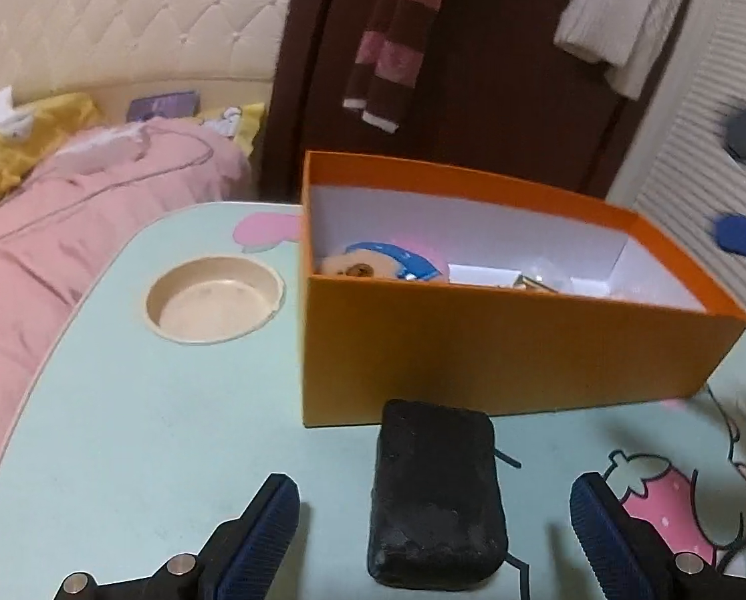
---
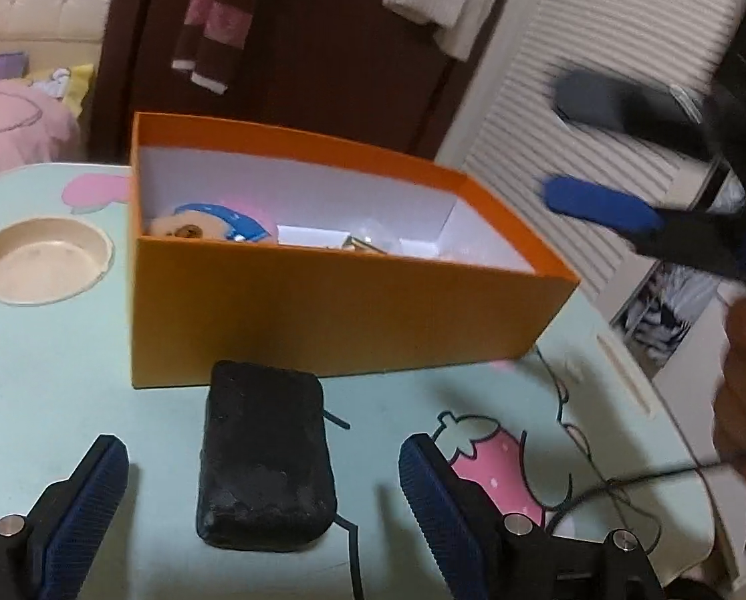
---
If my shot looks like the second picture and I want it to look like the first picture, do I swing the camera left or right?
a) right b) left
b) left
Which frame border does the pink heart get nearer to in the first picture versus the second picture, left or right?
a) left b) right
b) right
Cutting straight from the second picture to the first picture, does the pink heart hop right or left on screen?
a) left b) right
b) right
